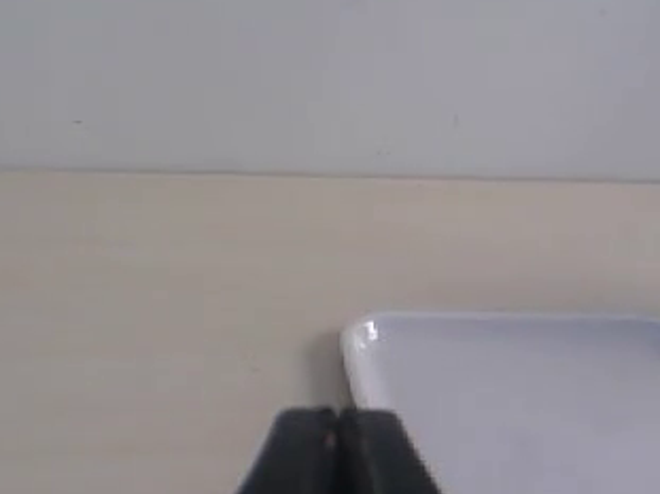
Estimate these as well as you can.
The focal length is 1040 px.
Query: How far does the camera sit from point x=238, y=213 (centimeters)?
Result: I'd say 64.5cm.
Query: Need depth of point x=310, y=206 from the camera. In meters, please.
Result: About 0.664m.
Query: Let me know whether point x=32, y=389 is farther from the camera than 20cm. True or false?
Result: true
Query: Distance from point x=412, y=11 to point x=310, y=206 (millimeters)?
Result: Approximately 140mm.
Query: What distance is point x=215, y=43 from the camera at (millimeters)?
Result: Around 649mm.
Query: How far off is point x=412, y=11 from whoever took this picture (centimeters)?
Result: It's roughly 65.8cm from the lens.
